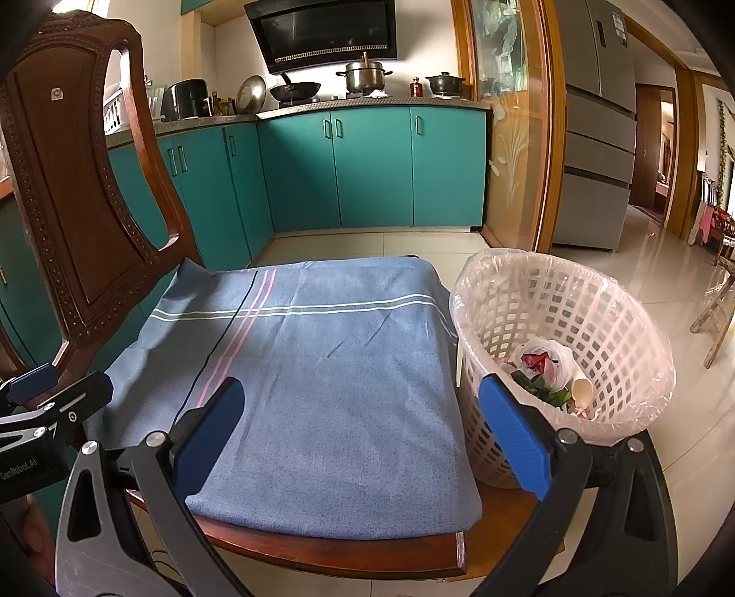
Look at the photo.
Which is farther away in this picture, the spot at pixel (472, 226) or the spot at pixel (549, 117)? Answer: The spot at pixel (472, 226)
How far does the spot at pixel (292, 453) lie from the point of view of this shot? Answer: 0.200 m
Report the depth value at the spot at pixel (207, 313). Answer: 0.376 m
Tell me which of the spot at pixel (422, 194) and the spot at pixel (565, 352) sits nearer to the lens. Answer: The spot at pixel (565, 352)
Please tell me the depth of the spot at pixel (239, 74) as seen from the camera. Answer: 1.403 m
Using depth, how far is the spot at pixel (239, 74) from the spot at pixel (549, 117)? Answer: 1.965 m
